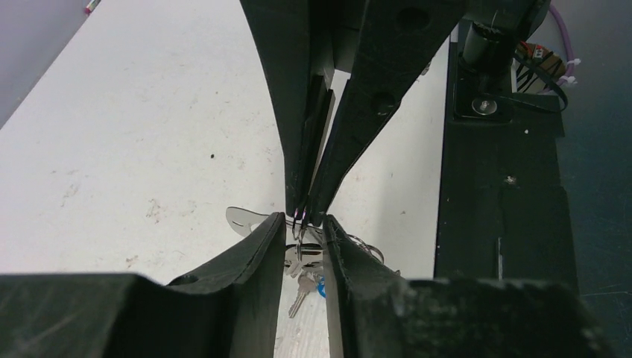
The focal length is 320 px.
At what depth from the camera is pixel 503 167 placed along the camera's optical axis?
37.6 cm

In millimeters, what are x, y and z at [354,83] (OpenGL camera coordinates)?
(13, 32, -103)

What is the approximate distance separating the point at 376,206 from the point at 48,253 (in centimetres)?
42.6

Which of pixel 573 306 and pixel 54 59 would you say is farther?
pixel 54 59

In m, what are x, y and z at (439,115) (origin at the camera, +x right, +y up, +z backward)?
(0.166, 0.089, -0.425)

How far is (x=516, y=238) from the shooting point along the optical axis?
13.31 inches

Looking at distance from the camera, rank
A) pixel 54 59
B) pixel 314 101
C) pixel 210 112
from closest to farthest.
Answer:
pixel 314 101, pixel 210 112, pixel 54 59

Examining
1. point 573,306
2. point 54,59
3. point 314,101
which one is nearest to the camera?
point 573,306

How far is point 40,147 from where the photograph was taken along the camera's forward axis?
506mm

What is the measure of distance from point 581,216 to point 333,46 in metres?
0.36

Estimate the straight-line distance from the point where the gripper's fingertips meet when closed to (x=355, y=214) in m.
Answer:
0.24

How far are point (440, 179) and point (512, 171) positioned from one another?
82 mm

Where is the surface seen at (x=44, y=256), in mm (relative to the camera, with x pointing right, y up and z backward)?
(-350, -96, -413)

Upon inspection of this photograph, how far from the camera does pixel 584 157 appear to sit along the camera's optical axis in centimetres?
37.0

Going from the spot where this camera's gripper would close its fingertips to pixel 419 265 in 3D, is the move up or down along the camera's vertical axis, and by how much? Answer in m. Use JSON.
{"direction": "down", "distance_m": 0.071}

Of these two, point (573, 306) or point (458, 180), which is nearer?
point (573, 306)

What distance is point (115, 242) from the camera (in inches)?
16.06

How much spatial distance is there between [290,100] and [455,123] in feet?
1.18

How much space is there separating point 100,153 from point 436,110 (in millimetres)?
492

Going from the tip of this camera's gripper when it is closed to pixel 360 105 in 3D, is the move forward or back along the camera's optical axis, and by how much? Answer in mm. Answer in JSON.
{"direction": "back", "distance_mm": 40}

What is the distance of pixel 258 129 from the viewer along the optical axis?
45.8cm

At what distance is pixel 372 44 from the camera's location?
3.52 inches

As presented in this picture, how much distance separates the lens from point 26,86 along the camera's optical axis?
1.937 feet

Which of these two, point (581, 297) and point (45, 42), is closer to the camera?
point (581, 297)

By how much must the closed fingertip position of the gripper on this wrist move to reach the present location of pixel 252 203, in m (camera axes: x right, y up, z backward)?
(-0.073, -0.008, -0.256)

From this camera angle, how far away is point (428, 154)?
402mm

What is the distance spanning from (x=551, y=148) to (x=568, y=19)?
238 millimetres
